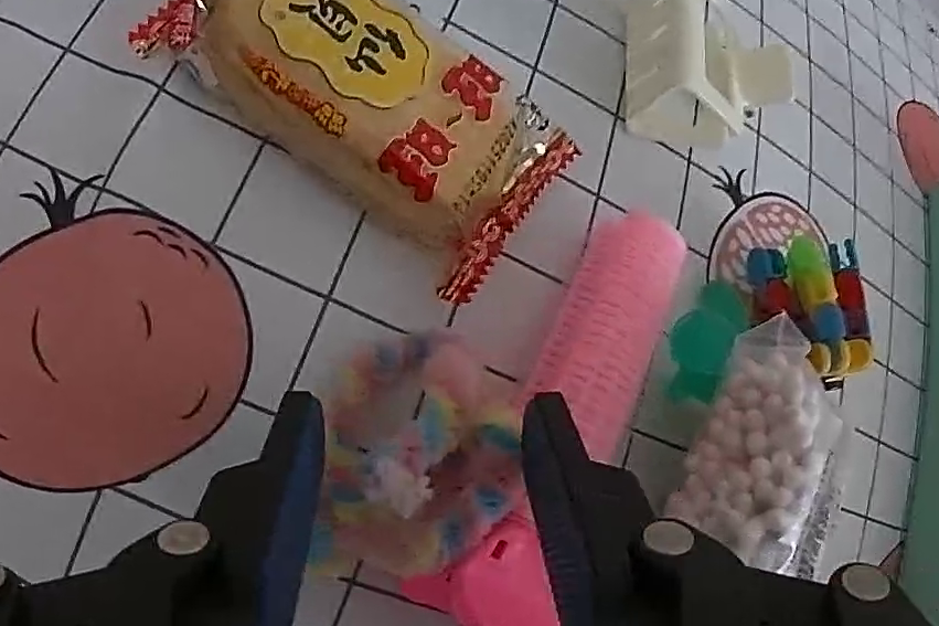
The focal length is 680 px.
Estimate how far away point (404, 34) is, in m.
0.15
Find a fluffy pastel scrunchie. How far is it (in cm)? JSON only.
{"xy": [416, 494], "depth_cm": 12.0}
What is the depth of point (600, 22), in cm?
20.8
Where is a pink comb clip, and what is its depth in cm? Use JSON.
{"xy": [599, 345], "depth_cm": 14.7}
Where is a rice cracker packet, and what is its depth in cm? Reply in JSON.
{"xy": [323, 60], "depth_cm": 14.2}
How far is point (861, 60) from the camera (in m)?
0.27
